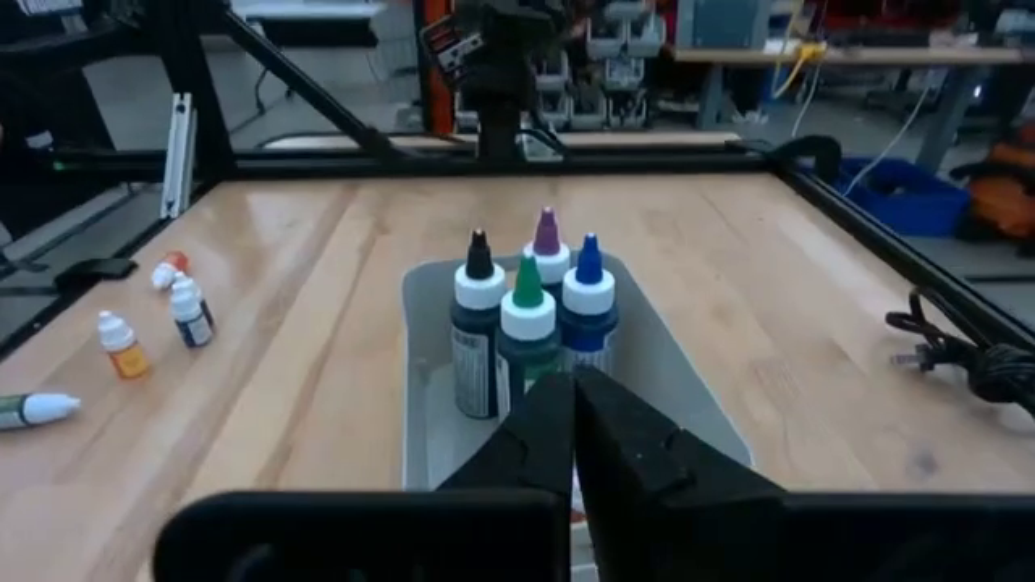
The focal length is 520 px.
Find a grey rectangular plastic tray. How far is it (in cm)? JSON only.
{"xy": [443, 435], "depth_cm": 31.0}
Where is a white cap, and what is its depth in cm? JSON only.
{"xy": [114, 328], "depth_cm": 33.3}
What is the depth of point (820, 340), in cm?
39.1
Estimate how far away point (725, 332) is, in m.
0.401
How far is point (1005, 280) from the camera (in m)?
1.990
